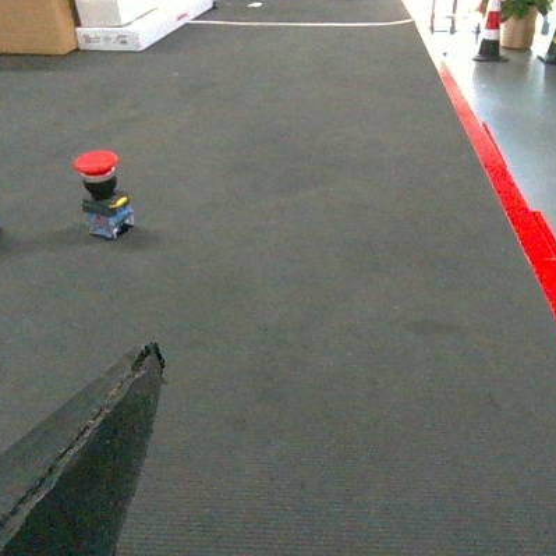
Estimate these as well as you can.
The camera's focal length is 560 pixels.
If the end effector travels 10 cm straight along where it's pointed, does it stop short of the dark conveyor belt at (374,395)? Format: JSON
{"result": true}
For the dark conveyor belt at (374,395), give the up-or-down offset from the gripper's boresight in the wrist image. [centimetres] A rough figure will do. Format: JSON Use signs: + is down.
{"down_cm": 21}
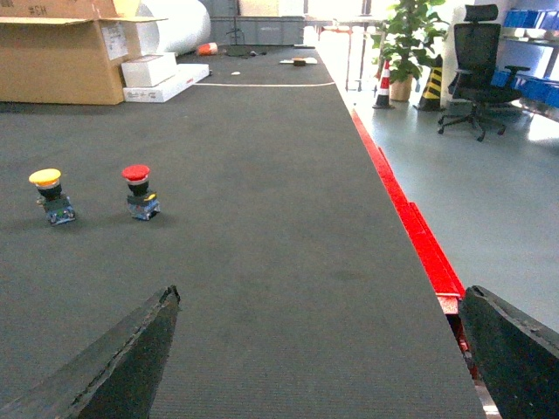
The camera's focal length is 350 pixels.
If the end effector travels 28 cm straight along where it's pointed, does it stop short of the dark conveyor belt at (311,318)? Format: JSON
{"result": false}
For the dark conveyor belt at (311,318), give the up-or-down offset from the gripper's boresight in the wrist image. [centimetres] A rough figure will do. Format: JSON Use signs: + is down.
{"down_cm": 21}
